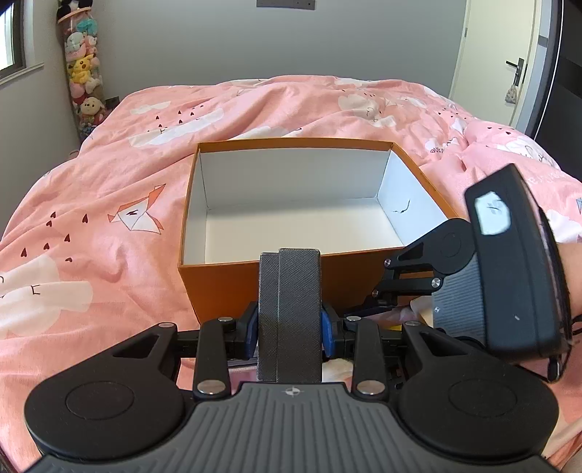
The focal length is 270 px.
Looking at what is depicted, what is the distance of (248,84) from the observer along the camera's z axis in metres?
0.868

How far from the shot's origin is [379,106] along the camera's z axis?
77.6cm

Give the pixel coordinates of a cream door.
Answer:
[498,55]

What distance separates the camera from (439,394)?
5.2 centimetres

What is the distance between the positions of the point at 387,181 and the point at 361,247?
0.124 m

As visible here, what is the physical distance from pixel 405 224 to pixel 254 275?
0.857 feet

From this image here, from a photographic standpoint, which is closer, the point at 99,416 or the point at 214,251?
the point at 99,416

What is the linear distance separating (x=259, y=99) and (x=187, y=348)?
58.8 cm

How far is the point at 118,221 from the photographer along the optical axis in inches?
13.29

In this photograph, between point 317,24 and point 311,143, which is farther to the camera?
point 317,24

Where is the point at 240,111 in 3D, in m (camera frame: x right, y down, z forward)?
(-0.110, -0.285, 0.534)

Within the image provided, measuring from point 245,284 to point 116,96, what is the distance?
210.9cm

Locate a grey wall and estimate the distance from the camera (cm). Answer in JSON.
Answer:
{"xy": [255, 40], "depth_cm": 149.6}

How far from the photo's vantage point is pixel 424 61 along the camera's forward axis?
177.6 cm

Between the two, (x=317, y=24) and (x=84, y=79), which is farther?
(x=317, y=24)

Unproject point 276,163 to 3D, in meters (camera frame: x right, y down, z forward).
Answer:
(-0.022, -0.113, 0.375)

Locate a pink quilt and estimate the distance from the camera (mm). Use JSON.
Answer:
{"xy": [255, 109], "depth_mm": 545}

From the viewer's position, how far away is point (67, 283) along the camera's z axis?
8.40 inches

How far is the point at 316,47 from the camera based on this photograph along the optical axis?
1610 millimetres

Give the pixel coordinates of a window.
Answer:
[11, 36]

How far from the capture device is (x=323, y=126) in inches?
21.15
